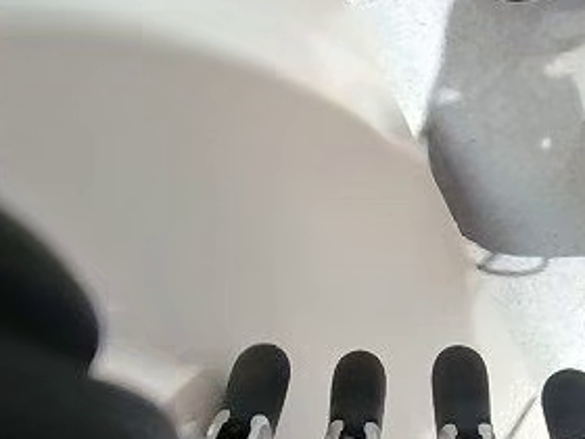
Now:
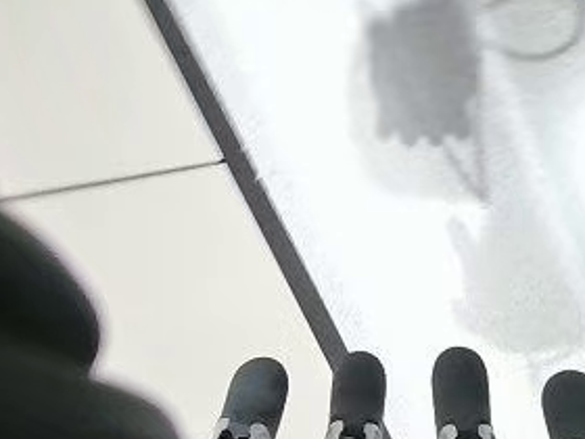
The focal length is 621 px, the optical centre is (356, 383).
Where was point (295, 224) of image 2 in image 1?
out of view
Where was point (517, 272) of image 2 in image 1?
out of view
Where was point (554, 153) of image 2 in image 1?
out of view
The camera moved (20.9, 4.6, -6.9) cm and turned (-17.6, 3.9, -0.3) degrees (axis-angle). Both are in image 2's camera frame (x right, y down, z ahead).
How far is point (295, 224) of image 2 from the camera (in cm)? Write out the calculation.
In image 1: out of view, so can't triangulate
Estimated depth ≈ 60.5 cm
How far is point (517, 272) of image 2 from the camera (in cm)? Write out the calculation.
In image 1: out of view, so can't triangulate
Estimated depth ≈ 56.6 cm
